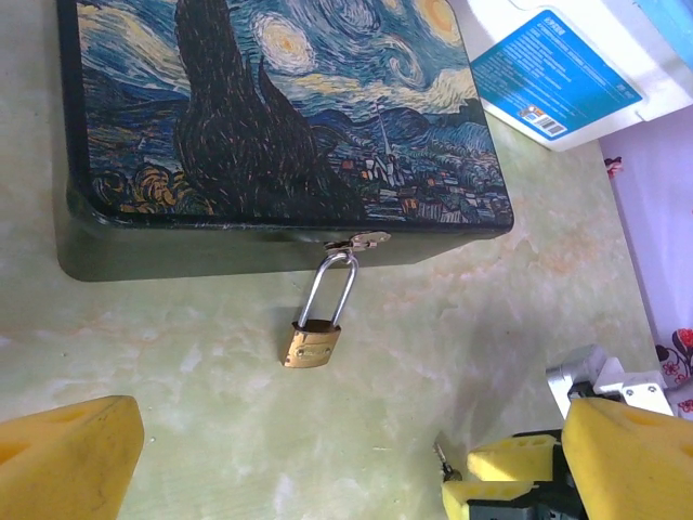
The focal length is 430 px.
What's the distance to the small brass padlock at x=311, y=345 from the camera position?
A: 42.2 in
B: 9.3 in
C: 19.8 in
B

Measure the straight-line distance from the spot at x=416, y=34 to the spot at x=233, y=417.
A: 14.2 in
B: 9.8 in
B

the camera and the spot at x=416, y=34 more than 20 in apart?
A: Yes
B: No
B

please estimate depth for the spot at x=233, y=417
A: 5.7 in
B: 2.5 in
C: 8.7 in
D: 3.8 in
C

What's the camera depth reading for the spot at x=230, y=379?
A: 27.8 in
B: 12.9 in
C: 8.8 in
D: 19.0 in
C

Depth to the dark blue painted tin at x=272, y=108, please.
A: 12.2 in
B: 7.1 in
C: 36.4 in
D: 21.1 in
B

